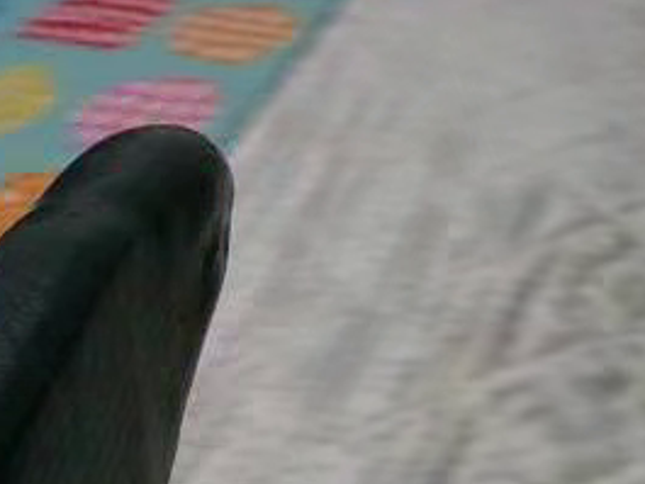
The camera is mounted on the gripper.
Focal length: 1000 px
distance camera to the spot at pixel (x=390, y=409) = 600 mm
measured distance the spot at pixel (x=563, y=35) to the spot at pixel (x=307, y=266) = 425 mm
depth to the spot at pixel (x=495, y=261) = 697 mm
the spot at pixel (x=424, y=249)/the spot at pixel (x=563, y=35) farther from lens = the spot at pixel (x=563, y=35)
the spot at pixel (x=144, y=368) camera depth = 84 mm
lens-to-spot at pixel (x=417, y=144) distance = 831 mm
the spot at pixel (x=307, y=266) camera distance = 716 mm
